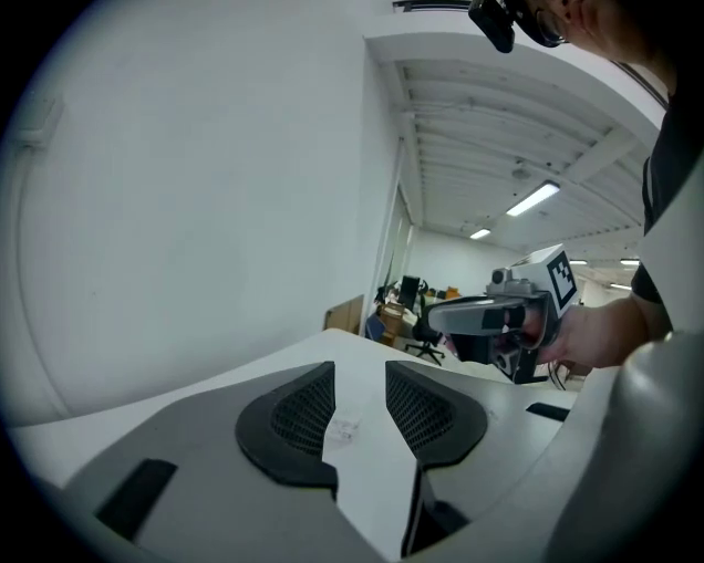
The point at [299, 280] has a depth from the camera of 69 centimeters.
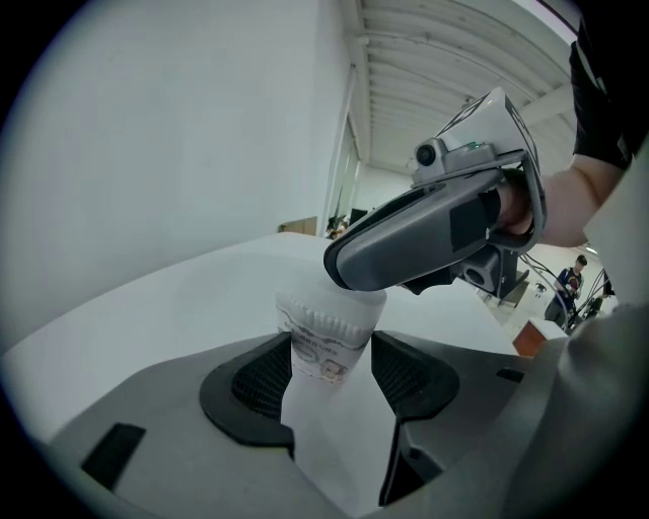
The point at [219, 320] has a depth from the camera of 15 centimeters.
